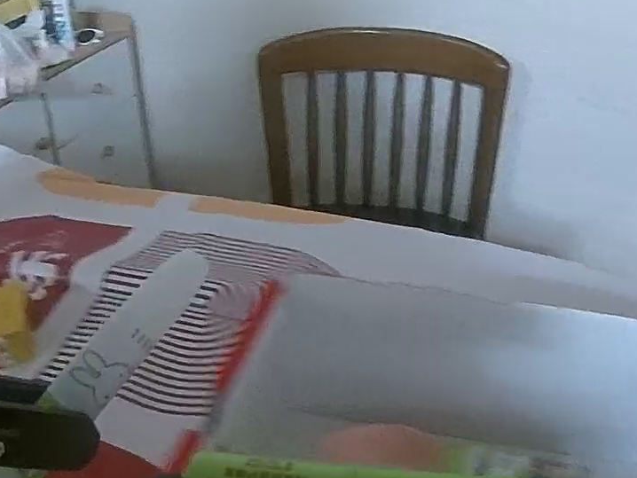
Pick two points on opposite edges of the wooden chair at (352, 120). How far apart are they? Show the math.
Real span ≈ 44.1 cm
Edges: (260, 106), (500, 143)
Apparent span = √((500 − 260)² + (143 − 106)²) = 243 px
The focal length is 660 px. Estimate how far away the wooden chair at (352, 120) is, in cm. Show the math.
Depth = focal length × real span ÷ apparent span = 660 × 44.1 ÷ 243 = 119.8 cm
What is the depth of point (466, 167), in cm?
120.2
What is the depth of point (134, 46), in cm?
121.7
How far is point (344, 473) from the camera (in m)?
0.133
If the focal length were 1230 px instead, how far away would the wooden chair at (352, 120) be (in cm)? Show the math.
Depth = focal length × real span ÷ apparent span = 1230 × 44.1 ÷ 243 = 223.2 cm
